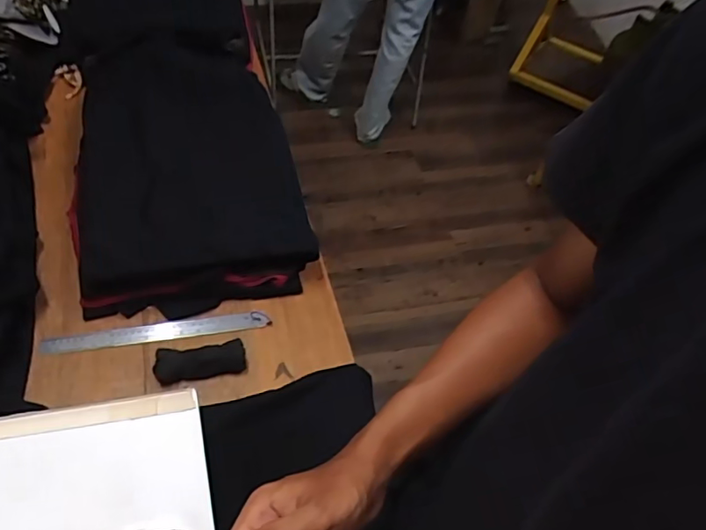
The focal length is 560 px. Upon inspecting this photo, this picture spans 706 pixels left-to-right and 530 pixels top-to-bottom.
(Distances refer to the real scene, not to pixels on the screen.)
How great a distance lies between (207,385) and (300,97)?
1897 mm

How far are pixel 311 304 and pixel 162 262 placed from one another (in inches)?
9.34

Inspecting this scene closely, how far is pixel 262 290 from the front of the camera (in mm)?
859

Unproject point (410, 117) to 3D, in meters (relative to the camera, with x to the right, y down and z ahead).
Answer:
(0.234, -0.613, 2.472)

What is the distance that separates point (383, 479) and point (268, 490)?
0.088 metres

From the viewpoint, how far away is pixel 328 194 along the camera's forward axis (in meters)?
2.107

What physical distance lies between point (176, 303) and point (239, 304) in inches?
3.79

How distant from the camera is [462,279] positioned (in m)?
1.991

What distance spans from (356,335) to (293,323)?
3.003 feet

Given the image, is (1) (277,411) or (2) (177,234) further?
(2) (177,234)

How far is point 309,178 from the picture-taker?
212.7 cm

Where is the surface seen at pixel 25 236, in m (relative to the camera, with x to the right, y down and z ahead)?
(-0.504, -0.041, 0.823)

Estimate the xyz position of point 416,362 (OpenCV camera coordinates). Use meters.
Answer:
(0.195, 0.313, 1.746)

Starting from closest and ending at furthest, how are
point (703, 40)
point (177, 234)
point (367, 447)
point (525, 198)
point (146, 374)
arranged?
point (703, 40) → point (367, 447) → point (146, 374) → point (177, 234) → point (525, 198)

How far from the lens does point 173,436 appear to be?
1.791 feet

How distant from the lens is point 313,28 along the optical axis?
219.3 centimetres

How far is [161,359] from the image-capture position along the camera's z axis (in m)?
0.747

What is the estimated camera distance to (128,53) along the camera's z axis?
1092mm

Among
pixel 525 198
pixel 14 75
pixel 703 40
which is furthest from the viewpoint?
pixel 525 198

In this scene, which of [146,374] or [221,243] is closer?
[146,374]

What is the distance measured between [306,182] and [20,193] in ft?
4.245

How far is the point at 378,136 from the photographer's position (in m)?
2.381
